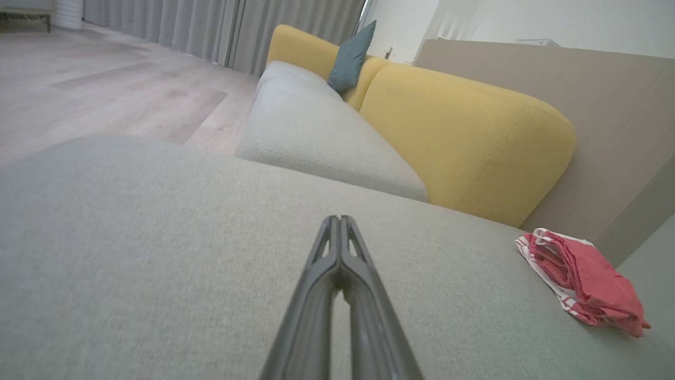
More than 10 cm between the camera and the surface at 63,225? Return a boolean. True
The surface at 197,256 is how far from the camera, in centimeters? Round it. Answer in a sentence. The surface at 197,256 appears at a camera distance of 23 cm.
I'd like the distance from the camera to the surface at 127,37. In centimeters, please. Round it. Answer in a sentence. The surface at 127,37 appears at a camera distance of 270 cm.
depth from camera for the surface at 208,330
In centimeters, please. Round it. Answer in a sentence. Seen from the camera, the surface at 208,330 lies at a depth of 18 cm.
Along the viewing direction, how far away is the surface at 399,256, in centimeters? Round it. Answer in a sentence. Looking through the camera, the surface at 399,256 is about 33 cm away.
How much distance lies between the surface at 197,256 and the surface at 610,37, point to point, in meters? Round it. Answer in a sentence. As the crow flies, the surface at 197,256 to the surface at 610,37 is 1.53 m.
